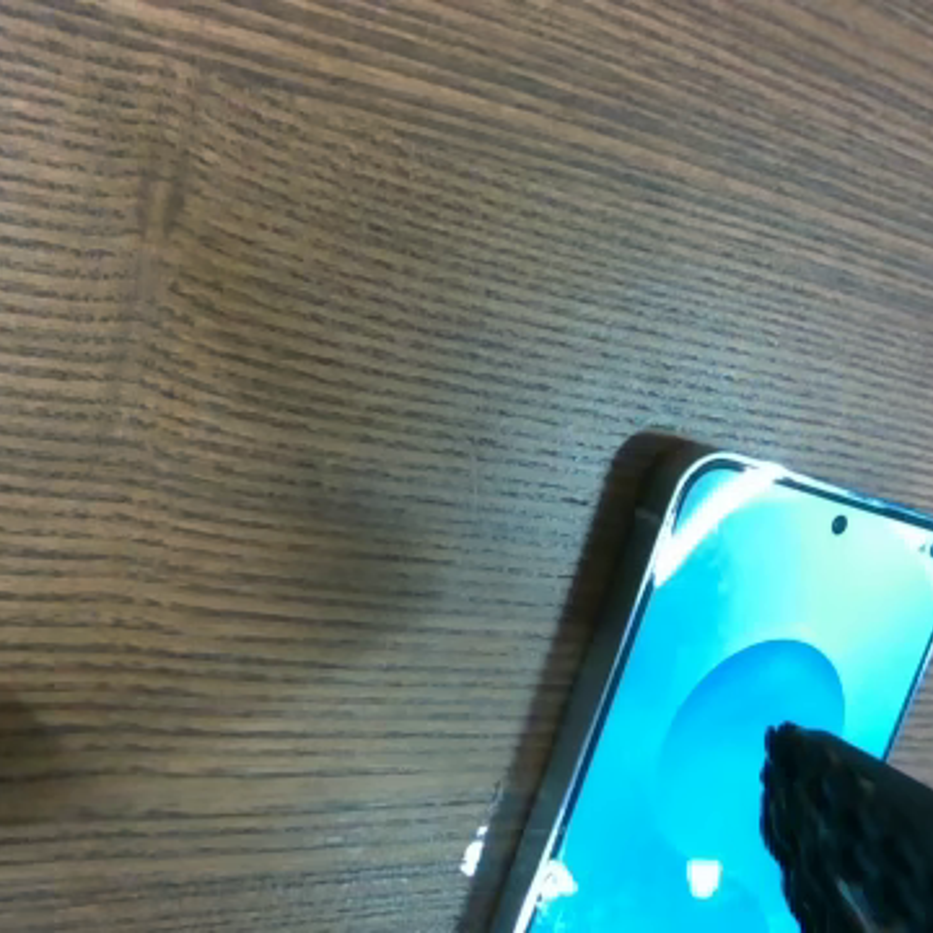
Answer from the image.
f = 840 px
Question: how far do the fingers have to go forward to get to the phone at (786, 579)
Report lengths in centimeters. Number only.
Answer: 4

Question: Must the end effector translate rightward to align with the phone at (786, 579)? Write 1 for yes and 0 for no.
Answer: 1

